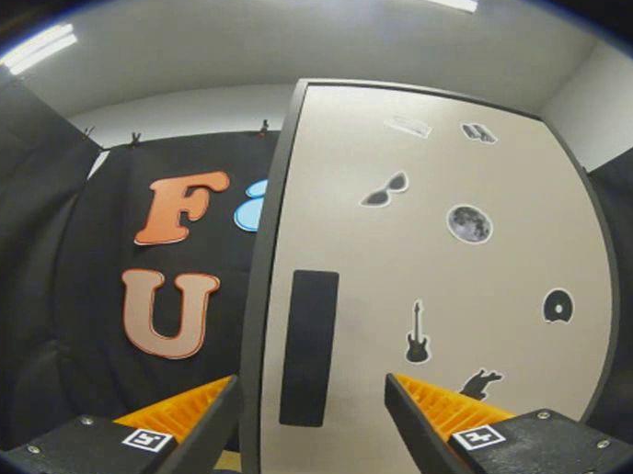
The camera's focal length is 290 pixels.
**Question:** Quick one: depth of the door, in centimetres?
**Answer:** ~23.0 centimeters

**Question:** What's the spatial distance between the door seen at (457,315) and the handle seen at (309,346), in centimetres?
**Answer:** ~13.2 centimeters

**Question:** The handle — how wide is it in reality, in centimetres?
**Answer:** ~3.8 centimeters

